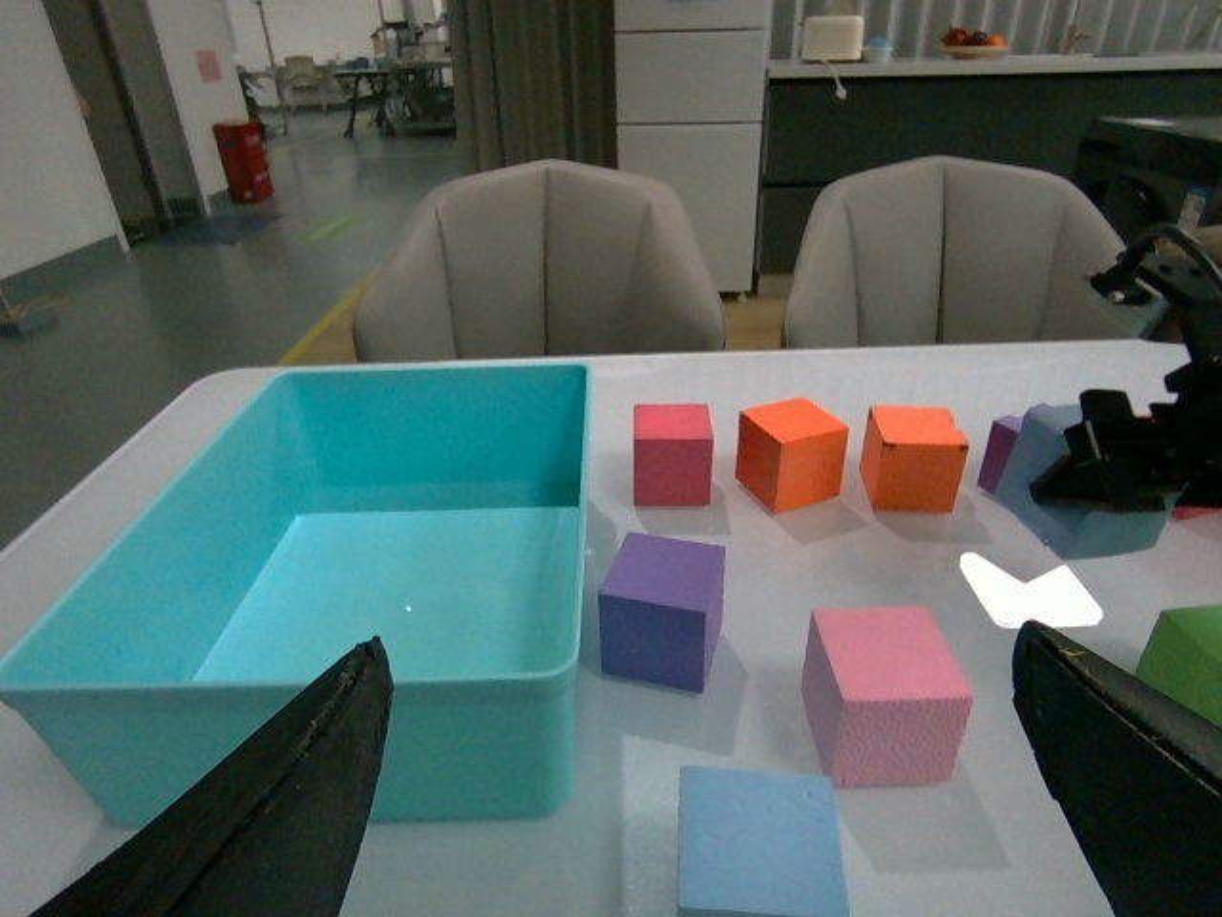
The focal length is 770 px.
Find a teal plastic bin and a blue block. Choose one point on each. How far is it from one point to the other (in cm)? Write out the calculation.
Teal plastic bin: at (396, 505), depth ~ 59.9 cm
Blue block: at (757, 831), depth ~ 28.4 cm
Difference across the image ~ 24.8 cm
Depth difference = 59.9 - 28.4 = 31.5 cm
Distance = sqrt(difference across the image**2 + depth difference**2) = sqrt(24.8**2 + 31.5**2) = 40.1 cm
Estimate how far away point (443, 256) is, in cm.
104.7
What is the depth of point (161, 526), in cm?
41.5
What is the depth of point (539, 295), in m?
1.063
